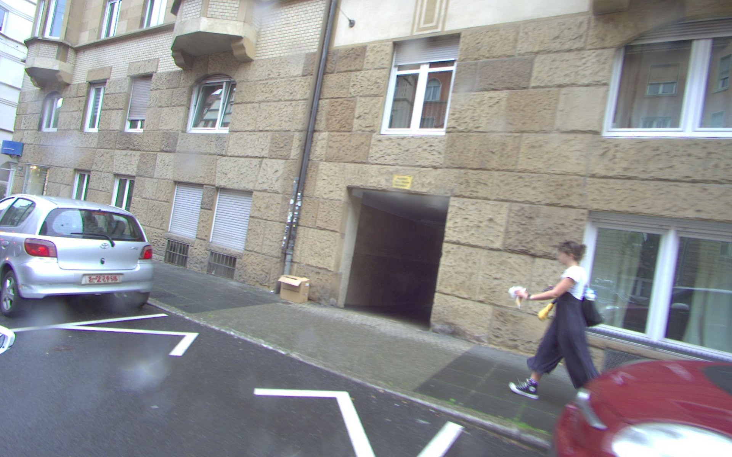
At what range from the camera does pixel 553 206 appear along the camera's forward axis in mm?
5688

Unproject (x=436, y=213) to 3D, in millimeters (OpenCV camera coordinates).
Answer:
(1774, -635, 9664)

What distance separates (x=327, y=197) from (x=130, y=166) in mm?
8017

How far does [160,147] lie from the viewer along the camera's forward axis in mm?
11131

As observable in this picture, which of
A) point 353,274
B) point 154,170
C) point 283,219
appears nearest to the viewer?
point 283,219

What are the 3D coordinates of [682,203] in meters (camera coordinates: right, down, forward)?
(4.08, -0.43, 4.88)

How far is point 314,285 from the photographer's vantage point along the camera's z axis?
779 cm

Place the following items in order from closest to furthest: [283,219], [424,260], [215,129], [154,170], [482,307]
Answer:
[482,307] → [283,219] → [215,129] → [154,170] → [424,260]

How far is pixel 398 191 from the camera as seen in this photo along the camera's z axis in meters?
7.00

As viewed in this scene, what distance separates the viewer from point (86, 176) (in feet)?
44.9

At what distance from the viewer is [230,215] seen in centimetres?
950

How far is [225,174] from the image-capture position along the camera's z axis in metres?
9.50

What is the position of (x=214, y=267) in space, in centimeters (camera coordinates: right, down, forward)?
(-394, 71, 967)

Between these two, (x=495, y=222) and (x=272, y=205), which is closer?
(x=495, y=222)

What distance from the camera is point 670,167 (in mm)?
4977

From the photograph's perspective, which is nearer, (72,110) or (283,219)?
(283,219)

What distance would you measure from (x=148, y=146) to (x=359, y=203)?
761 centimetres

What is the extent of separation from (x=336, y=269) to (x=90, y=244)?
414 cm

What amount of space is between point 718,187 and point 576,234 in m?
1.67

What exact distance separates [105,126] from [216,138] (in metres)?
6.03

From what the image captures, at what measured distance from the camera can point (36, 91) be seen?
16.5m

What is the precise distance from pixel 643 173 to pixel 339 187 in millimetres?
5028

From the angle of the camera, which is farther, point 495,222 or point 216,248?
point 216,248
